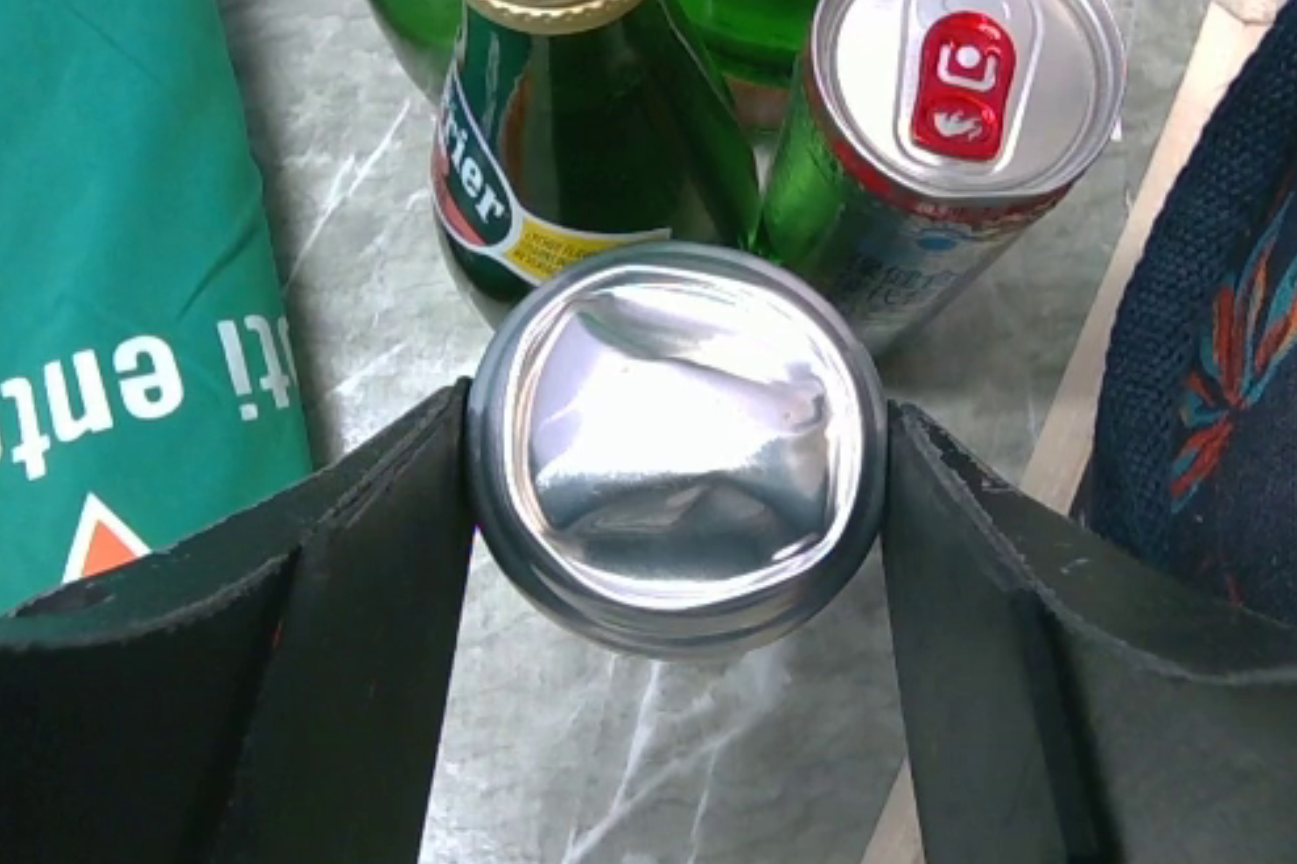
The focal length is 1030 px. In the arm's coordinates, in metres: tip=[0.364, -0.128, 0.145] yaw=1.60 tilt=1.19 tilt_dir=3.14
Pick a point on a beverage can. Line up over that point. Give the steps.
Beverage can: pixel (681, 453)
Going straight down, the gripper lands at: (685, 420)
Gap right in the picture ≈ -0.001 m
Gap up in the picture ≈ -0.007 m
Picture right, in the arm's axes = (cos(yaw), sin(yaw)) = (cos(1.60), sin(1.60)) = (-0.029, 1.000)
Picture up, in the arm's axes = (-sin(yaw), cos(yaw)) = (-1.000, -0.029)
Move = gap right × picture right + gap up × picture up = -0.001 × (-0.029, 1.000) + (-0.007) × (-1.000, -0.029) = (0.007, -0.001) m
New position = tip + move = (0.364, -0.128) + (0.007, -0.001) = (0.371, -0.129) m
Length of the move = √(0.007² + (-0.001)²) = 0.007 m
Lined up to begin with (within 0.02 m)? 0.007 < 0.02, so yes
